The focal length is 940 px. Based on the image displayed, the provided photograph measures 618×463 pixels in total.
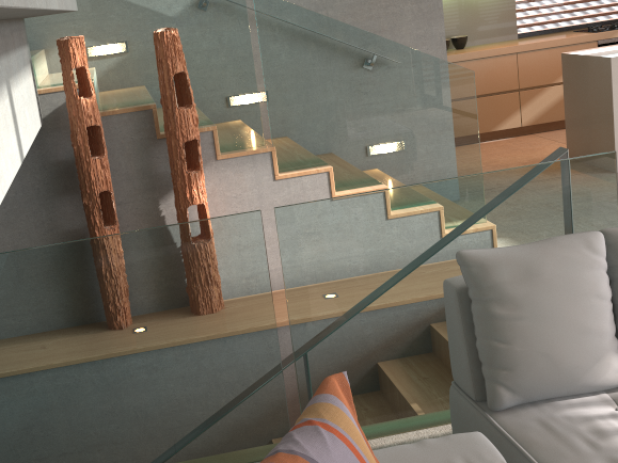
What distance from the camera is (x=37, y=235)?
5.28m

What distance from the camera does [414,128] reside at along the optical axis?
570 centimetres

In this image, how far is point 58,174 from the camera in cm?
523

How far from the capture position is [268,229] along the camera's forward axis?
5561 millimetres

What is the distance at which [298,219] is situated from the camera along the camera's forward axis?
3454 millimetres

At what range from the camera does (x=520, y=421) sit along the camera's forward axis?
114 inches

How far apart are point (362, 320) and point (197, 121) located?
201 cm

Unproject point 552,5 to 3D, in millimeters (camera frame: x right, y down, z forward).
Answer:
(2551, -2376, 10070)

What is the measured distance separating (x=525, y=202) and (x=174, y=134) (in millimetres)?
2197

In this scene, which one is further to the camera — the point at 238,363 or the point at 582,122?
the point at 582,122

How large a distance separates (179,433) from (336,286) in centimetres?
81

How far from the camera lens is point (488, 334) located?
2.94 meters

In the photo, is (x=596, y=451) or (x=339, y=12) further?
(x=339, y=12)

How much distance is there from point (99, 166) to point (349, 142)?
150 centimetres

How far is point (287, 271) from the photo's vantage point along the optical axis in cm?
349

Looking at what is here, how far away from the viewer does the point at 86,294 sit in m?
3.35

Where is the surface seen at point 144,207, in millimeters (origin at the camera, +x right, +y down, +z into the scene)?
(-945, -138, 5373)

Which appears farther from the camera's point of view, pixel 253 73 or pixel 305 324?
pixel 253 73

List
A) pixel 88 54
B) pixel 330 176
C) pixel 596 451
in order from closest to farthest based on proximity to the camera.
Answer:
1. pixel 596 451
2. pixel 88 54
3. pixel 330 176

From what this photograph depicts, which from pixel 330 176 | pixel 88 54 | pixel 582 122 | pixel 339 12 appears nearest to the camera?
pixel 88 54

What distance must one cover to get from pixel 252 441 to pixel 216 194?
2117mm

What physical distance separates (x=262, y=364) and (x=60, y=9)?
150 centimetres

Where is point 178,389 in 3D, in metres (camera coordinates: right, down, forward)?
(-0.49, 0.59, 3.51)
